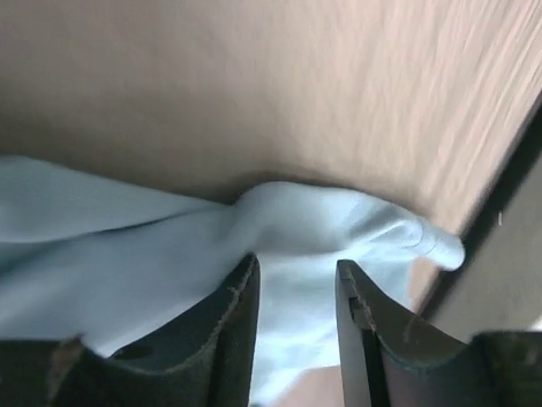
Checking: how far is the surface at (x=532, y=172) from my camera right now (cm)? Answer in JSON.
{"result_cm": 18.2}
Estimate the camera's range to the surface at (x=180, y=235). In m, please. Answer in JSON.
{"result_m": 0.137}
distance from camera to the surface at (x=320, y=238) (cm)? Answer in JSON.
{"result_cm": 15.3}
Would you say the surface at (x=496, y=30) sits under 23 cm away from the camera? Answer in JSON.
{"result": true}
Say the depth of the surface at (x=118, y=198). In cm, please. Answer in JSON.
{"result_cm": 12.4}
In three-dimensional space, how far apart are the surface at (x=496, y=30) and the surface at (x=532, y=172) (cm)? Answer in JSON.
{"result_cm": 7.7}
